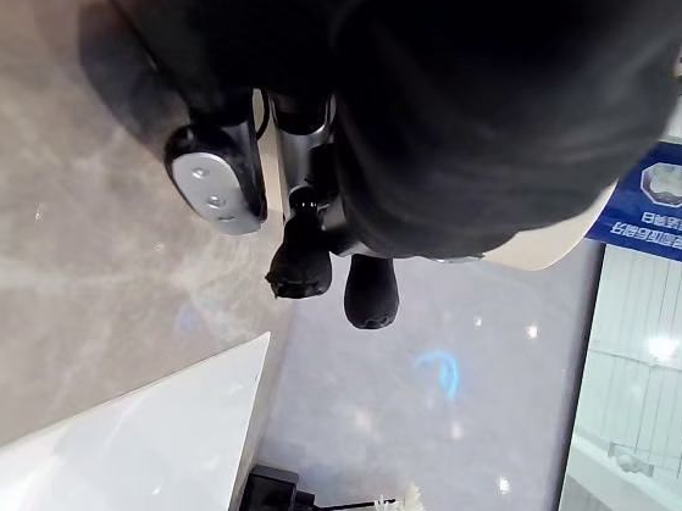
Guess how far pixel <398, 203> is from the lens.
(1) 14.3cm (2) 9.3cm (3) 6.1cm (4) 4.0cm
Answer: 3
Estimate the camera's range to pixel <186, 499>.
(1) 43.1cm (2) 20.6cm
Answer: 2
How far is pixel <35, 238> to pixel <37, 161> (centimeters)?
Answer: 1.5cm
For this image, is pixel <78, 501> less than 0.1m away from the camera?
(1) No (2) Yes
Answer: 1
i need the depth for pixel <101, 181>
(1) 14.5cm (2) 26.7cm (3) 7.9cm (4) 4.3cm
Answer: 3
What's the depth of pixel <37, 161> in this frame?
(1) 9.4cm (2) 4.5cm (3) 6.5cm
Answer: 3
